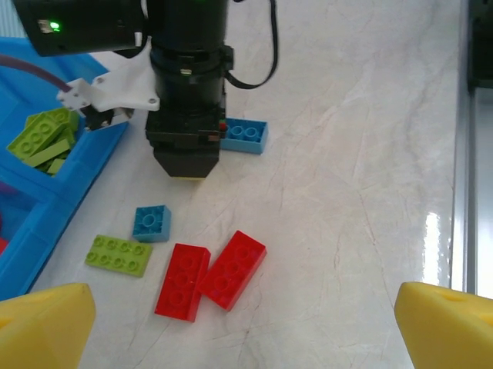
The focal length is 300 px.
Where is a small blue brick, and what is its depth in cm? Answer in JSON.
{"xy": [151, 222], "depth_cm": 31.0}
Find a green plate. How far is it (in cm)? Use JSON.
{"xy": [120, 255], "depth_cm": 30.3}
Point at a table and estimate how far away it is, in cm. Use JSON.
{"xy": [370, 192], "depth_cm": 30.5}
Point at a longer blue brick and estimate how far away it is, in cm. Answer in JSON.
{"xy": [245, 137], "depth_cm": 34.0}
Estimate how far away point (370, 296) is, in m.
0.257
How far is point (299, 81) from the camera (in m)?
0.398
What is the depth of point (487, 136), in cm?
31.5
